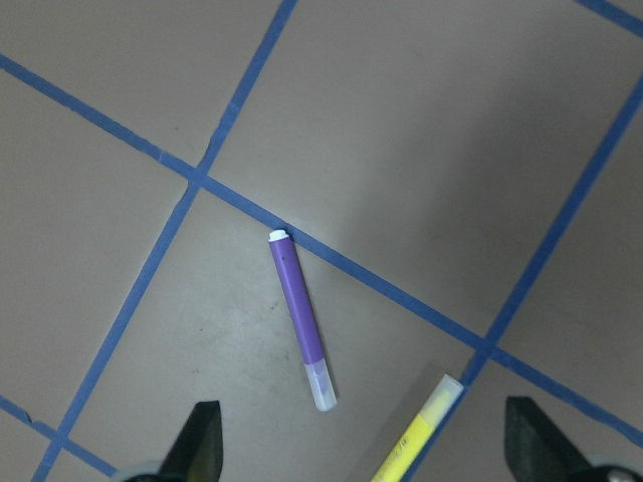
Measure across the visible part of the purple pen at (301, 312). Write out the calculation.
Real size ≈ 13.8 cm
Opposite edges: (277, 229), (329, 409)
Apparent size = √((329 - 277)² + (409 - 229)²) = 187 px
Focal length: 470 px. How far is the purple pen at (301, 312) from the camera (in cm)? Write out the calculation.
Distance from the camera = focal length × real size / apparent size = 470 × 13.8 / 187 = 34.7 cm
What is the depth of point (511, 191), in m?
0.325
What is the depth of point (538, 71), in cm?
31.6
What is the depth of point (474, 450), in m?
0.342
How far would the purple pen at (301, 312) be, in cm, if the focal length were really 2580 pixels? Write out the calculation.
Distance from the camera = focal length × real size / apparent size = 2580 × 13.8 / 187 = 190.4 cm
